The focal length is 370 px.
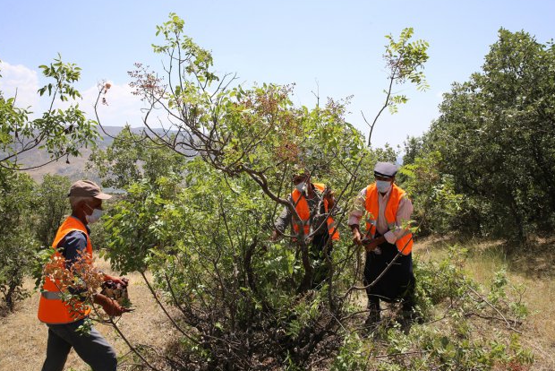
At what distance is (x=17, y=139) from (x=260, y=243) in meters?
2.74

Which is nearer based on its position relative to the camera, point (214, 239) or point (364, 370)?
point (364, 370)

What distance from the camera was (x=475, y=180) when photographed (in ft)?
36.8

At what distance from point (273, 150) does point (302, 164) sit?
0.82 ft

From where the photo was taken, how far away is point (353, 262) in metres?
3.89

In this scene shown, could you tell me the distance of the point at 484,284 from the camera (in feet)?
18.2

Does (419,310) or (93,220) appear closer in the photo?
(93,220)

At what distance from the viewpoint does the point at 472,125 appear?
10.2 metres

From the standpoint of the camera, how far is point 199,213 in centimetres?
304

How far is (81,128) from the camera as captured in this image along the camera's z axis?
4101mm

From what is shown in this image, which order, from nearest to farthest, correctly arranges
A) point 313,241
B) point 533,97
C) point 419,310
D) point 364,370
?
point 364,370
point 419,310
point 313,241
point 533,97

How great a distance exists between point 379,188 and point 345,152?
1.11 meters

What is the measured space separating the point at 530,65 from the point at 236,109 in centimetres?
916

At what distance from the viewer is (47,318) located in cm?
267

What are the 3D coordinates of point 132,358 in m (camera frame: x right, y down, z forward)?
(-1.54, 1.84, 3.96)

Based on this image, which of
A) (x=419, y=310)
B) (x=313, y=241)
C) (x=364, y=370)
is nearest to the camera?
(x=364, y=370)

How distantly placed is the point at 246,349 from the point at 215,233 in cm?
97

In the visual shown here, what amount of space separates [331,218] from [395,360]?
4.88ft

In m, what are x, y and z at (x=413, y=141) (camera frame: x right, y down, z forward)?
(7.98, -2.61, 22.10)

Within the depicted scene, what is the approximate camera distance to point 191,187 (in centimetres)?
347

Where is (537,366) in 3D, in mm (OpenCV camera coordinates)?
(2253, 1570, 3252)

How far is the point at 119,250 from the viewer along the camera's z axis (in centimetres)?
286

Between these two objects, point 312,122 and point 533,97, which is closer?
point 312,122
